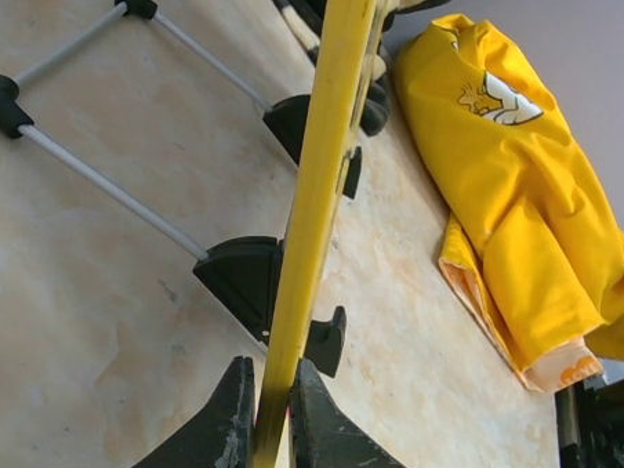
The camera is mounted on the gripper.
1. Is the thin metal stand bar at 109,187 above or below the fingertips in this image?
above
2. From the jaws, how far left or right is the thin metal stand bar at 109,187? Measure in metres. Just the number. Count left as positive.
+0.065
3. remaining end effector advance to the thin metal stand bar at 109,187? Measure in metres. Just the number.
0.104
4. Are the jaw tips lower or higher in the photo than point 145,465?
higher
